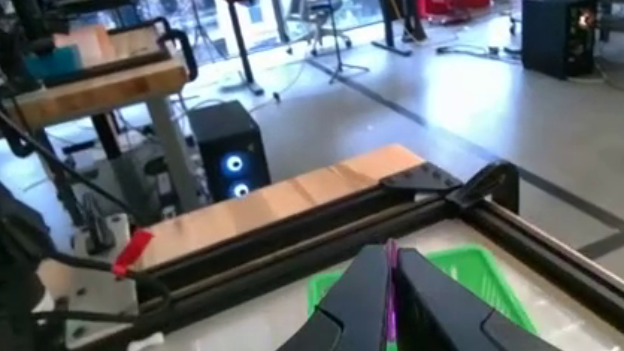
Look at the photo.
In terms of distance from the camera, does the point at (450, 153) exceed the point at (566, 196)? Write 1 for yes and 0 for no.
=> 1
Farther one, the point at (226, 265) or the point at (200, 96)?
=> point at (200, 96)
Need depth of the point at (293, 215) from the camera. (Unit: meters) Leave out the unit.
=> 0.5
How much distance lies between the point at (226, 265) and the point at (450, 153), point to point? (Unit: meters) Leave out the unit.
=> 2.1
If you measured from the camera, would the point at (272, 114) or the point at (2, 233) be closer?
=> point at (2, 233)
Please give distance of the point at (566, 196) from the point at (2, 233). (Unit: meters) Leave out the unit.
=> 2.0
